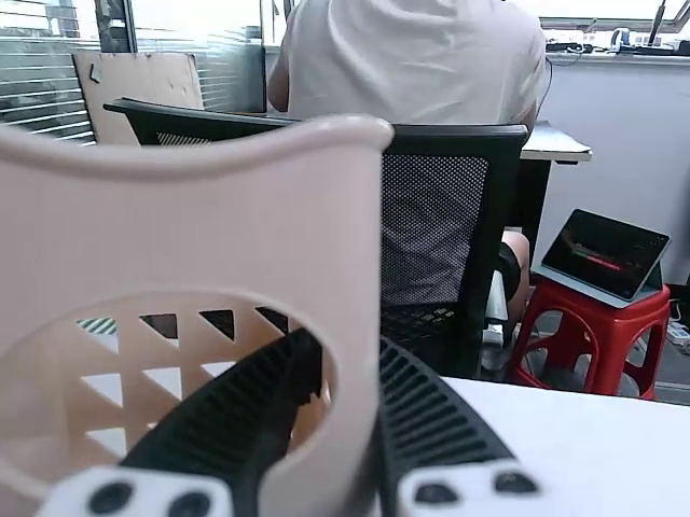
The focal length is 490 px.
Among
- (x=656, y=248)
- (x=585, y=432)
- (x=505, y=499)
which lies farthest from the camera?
(x=656, y=248)

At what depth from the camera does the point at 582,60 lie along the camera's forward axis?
4.942ft

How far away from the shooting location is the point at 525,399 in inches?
15.44

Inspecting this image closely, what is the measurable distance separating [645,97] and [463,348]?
1.338m

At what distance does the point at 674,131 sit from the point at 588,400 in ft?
4.939

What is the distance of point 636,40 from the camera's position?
61.56 inches

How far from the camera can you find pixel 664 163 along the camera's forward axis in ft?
5.158

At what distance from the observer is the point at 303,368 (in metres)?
0.114

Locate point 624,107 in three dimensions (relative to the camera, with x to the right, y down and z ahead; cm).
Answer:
(89.1, -45.1, 153.2)

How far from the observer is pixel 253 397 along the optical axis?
10.0cm

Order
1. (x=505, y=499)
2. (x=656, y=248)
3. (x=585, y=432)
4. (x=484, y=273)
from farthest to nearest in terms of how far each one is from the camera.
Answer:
(x=656, y=248) > (x=484, y=273) > (x=585, y=432) > (x=505, y=499)

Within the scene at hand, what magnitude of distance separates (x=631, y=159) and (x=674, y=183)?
0.162 m

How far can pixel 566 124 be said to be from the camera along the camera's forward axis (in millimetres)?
1581

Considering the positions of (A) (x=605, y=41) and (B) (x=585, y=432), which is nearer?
(B) (x=585, y=432)

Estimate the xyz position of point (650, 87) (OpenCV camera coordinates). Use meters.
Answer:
(0.953, -0.502, 1.499)

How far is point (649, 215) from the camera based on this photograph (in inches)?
64.74

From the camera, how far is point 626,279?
1.046 metres

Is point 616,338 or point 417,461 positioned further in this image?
point 616,338

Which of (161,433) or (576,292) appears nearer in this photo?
(161,433)

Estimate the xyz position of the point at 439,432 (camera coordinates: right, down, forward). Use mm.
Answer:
(18, 33, 90)

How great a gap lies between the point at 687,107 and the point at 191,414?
184.3 cm

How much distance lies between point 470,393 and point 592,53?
147.7 centimetres

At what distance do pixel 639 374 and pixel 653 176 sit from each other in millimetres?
731
